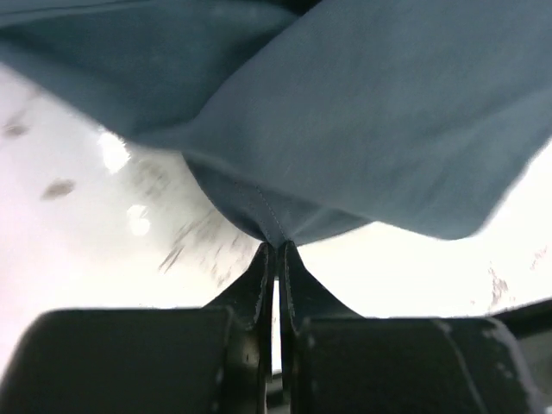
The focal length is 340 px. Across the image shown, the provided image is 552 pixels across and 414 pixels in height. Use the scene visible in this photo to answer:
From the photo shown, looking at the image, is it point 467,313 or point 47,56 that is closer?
point 47,56

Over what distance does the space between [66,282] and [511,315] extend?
29.1 cm

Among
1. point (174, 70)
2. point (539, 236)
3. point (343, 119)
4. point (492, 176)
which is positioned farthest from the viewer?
point (539, 236)

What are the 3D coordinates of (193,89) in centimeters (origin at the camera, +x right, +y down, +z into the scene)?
(-3.3, -4.5, 12.8)

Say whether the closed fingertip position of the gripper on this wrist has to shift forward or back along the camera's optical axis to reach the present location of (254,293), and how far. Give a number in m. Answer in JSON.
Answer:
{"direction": "back", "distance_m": 0.061}

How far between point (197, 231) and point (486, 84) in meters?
0.150

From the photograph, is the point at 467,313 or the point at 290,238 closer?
the point at 290,238

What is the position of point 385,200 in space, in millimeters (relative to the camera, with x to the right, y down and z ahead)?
(52, -4, 167)

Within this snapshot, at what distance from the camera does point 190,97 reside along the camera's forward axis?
0.129m

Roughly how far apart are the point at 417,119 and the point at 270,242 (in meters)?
0.088

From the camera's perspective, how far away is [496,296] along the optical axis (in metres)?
0.235

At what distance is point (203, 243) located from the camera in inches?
6.22

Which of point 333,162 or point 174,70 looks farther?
point 333,162

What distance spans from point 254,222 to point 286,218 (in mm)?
15

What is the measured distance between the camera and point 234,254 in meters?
0.165

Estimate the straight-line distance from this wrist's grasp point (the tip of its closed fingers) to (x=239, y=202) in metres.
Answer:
0.027

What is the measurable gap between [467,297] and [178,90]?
220 millimetres

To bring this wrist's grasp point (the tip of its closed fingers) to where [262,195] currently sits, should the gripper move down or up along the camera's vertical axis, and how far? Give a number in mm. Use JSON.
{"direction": "up", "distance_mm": 24}

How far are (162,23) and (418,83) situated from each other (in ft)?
0.350

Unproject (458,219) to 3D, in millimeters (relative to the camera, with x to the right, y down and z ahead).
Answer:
(99, 6, 188)

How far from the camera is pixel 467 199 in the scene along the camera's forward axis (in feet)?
0.596

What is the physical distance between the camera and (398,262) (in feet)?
0.642

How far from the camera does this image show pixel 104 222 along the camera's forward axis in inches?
5.59

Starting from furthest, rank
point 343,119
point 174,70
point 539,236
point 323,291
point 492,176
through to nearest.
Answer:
point 539,236 > point 492,176 > point 343,119 > point 174,70 > point 323,291

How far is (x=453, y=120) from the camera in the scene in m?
0.159

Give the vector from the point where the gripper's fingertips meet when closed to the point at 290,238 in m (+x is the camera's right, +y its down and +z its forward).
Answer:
(0.006, -0.004, 0.010)

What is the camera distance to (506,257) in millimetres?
219
